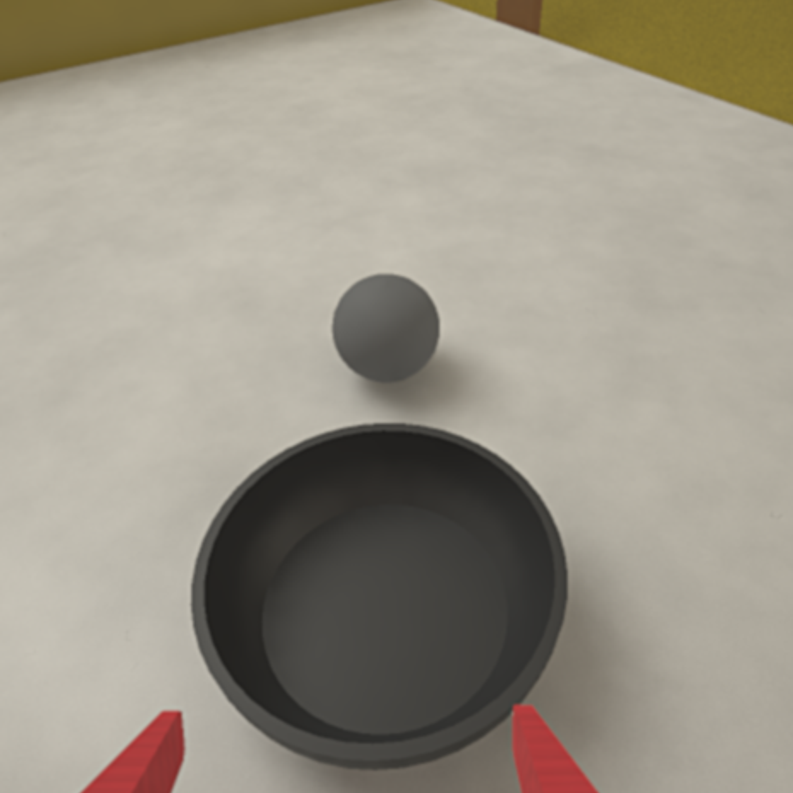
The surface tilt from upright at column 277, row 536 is 37 deg.
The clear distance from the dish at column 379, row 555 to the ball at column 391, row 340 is 4.8 cm.
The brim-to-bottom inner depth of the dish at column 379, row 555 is 3.0 cm.
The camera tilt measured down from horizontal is 44 deg.
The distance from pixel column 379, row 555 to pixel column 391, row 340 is 9.4 cm.
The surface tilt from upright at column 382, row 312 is 54 deg.
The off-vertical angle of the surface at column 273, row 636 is 90 deg.
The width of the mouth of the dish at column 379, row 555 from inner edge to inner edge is 10.9 cm.
